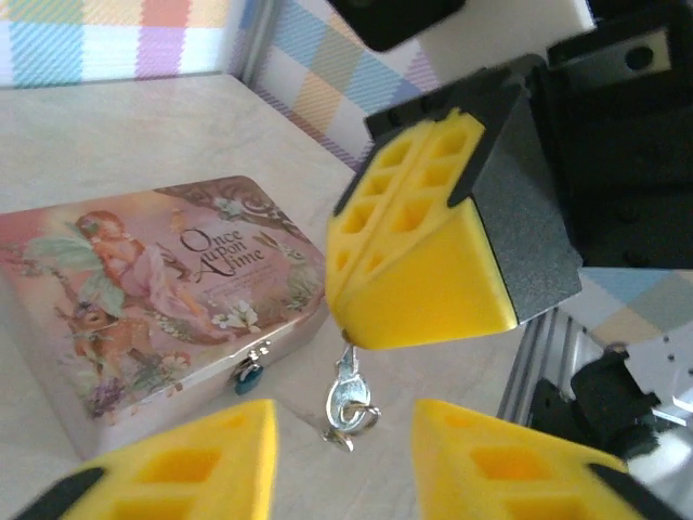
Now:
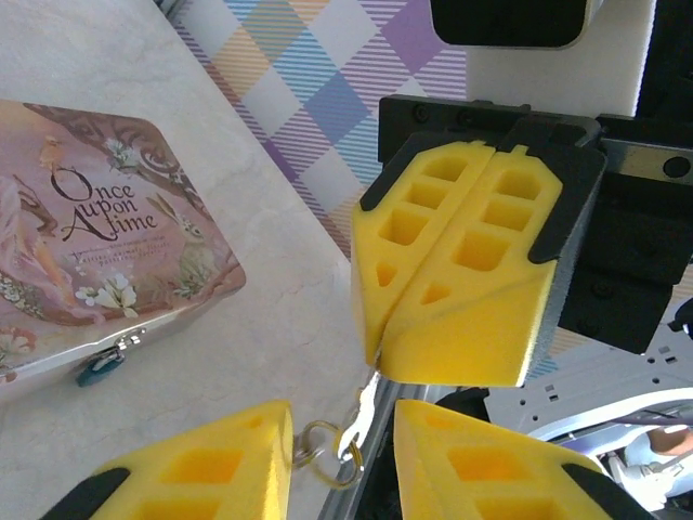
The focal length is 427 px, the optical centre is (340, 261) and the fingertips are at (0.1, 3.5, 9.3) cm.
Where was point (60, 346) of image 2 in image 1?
[207, 360]
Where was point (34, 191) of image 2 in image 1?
[170, 251]
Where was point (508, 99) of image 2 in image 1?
[467, 70]
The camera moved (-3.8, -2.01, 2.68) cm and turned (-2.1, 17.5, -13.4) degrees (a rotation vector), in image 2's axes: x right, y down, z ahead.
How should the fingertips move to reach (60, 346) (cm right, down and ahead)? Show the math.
In image 1: (207, 360)
Lens distortion: small
With the camera's turn undone = (207, 360) rotated by (2.1, -17.5, 13.4) degrees = (24, 303)
Parallax in y = 303 - 346 = -43 px
Pixels from centre = 303 - 261 = 42 px
Depth = (focal length × move down - pixels from centre × move ahead) / parallax = (427 × (-2.01) - 42 × 2.68) / (-43) = (-858.27 - 112.56) / (-43) = -970.83 / (-43) = 22.6 cm
Right of the camera ≈ -15.0 cm
Down from the camera ≈ 4.5 cm
Offset = (right, down, depth) - fingertips = (-15.0, 4.5, 22.6) - (0.1, 3.5, 9.3) = (-15.1, 1.0, 13.3) cm
If I closed now, would that point be between the fingertips? no
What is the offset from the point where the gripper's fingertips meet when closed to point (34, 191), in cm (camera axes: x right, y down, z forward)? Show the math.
In image 1: (170, 251)
Lens distortion: small, but the point shifts too little to triangulate reliably
Estimated depth ≈ 26.3 cm
Right of the camera ≈ -19.2 cm
Down from the camera ≈ -4.4 cm
Offset = (right, down, depth) - fingertips = (-19.2, -4.4, 26.3) - (0.1, 3.5, 9.3) = (-19.3, -7.9, 17.0) cm
If I closed now, would that point be between the fingertips? no
